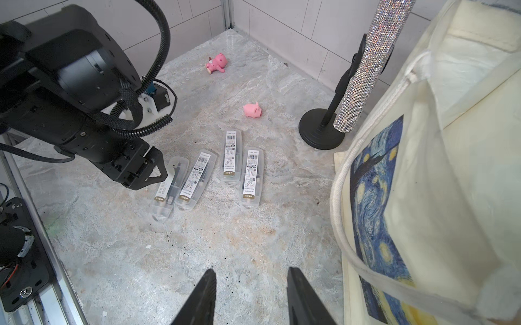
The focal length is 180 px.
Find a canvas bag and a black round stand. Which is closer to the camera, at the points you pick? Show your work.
Canvas bag: pixel (427, 235), depth ≈ 14.2 cm
Black round stand: pixel (323, 137), depth ≈ 44.0 cm
Depths: 14.2 < 44.0
Closer to the camera: canvas bag
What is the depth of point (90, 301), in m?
0.312
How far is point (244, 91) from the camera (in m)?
0.544
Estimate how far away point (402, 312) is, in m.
0.179
